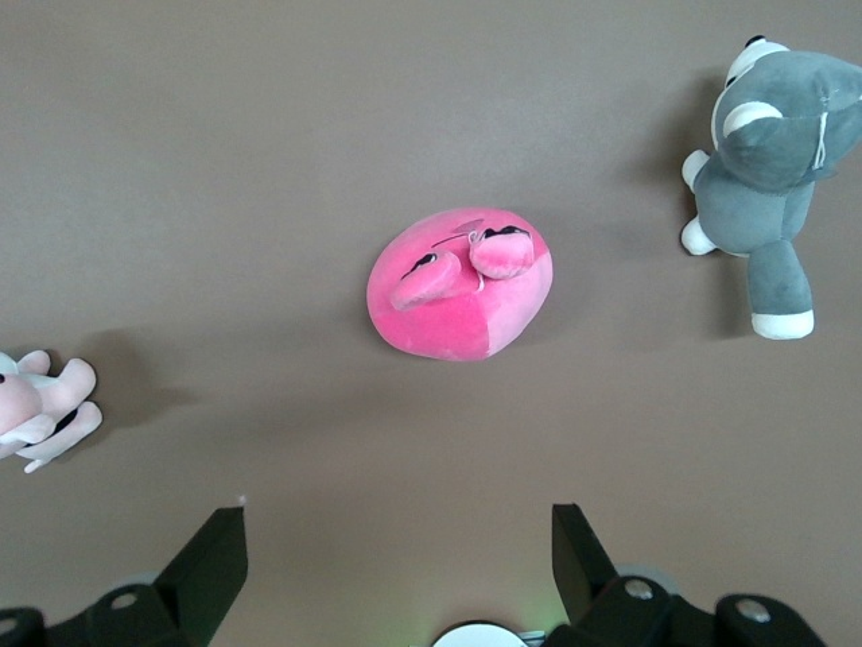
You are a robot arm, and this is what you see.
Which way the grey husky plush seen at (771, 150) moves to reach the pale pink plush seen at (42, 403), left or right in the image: left.
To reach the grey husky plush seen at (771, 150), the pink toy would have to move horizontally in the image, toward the right.
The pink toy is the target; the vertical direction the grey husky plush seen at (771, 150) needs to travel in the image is down.
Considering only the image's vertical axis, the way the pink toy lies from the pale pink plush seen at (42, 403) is up.
